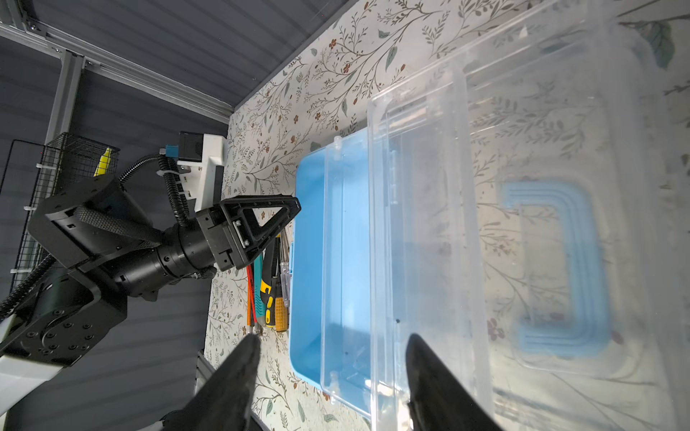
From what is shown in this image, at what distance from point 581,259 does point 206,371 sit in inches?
32.85

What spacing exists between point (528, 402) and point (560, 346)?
5.1cm

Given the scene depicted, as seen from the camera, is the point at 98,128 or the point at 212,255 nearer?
the point at 212,255

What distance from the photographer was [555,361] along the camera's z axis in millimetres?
187

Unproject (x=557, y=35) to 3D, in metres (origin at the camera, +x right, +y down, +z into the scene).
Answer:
(0.198, -0.144, 0.212)

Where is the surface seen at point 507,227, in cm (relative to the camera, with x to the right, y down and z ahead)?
(16.0, 1.5, 22.1)

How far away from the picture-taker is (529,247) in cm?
20.8

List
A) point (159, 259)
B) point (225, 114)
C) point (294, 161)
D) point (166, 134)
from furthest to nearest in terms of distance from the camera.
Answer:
point (225, 114)
point (166, 134)
point (294, 161)
point (159, 259)

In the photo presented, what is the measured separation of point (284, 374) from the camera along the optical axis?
0.429 metres

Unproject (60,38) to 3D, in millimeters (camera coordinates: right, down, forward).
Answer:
(-637, -377, 564)

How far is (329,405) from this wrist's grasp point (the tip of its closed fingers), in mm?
329

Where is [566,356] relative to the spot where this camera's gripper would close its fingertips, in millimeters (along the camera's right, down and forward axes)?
(179, 54, 89)

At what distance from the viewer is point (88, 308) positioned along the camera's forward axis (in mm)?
226

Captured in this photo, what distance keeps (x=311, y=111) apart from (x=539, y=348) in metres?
0.448

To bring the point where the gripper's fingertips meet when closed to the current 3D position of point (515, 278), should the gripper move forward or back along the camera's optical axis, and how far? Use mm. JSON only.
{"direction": "forward", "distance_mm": 118}

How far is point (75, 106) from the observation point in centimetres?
59.7

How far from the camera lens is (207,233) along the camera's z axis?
244 mm

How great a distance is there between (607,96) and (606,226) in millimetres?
94

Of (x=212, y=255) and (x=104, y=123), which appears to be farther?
(x=104, y=123)

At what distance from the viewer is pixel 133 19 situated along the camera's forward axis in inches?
20.62

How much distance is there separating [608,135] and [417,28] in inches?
9.41

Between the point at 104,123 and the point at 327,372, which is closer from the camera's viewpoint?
the point at 327,372

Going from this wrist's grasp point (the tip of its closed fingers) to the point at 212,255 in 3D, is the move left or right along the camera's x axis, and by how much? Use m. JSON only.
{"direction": "left", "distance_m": 0.132}

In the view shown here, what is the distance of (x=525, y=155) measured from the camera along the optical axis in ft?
0.715

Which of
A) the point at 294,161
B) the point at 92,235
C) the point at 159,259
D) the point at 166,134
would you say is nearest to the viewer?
the point at 92,235

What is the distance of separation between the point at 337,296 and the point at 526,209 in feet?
0.767

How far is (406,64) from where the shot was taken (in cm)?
32.4
